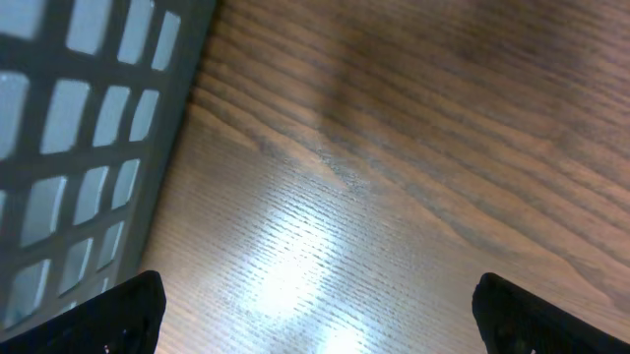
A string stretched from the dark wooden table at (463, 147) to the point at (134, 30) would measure 16.9 centimetres.
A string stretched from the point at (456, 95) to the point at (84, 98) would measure 17.3 centimetres.
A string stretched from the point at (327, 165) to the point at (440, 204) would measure 7.0 centimetres.
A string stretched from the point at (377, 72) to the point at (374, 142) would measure 4.0 centimetres.
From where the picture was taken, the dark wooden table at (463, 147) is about 17.9 centimetres away.
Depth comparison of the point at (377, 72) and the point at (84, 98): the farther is the point at (377, 72).
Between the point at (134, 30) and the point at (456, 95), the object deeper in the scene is the point at (456, 95).
